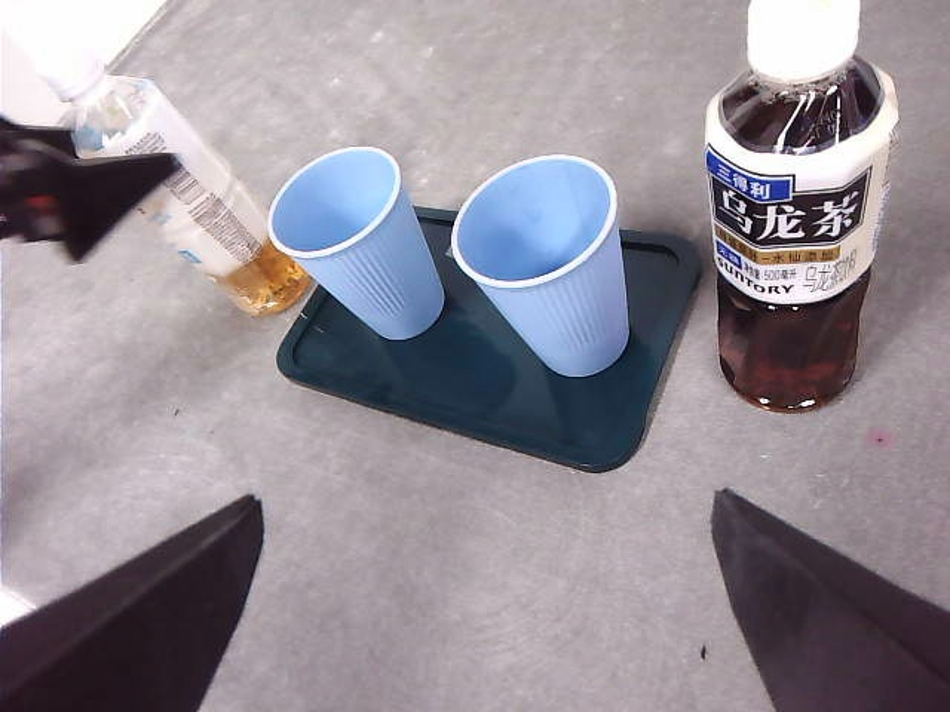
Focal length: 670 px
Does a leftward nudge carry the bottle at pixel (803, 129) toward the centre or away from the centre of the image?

Toward the centre

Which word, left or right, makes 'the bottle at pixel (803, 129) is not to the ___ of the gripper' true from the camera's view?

Left

